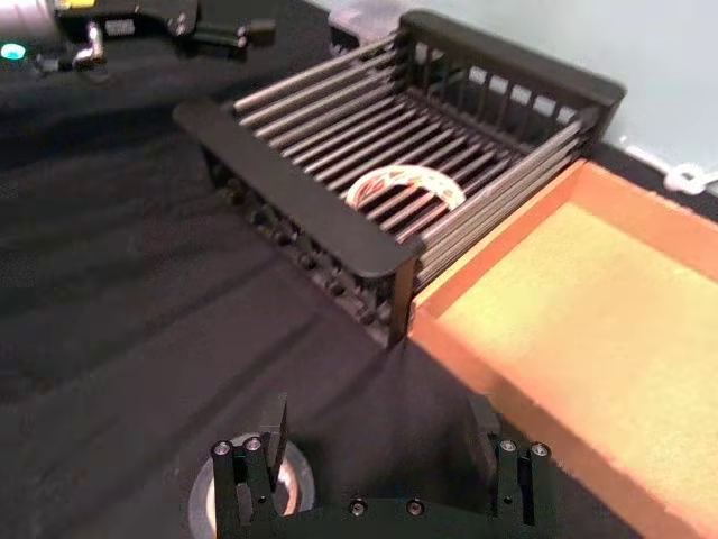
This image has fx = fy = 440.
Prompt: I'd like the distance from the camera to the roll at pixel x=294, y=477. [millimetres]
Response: 215 mm.

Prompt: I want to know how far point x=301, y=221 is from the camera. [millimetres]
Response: 238 mm.

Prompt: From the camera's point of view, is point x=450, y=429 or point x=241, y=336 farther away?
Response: Point x=241, y=336.

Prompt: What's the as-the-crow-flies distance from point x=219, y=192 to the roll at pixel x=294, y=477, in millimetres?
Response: 257 mm.

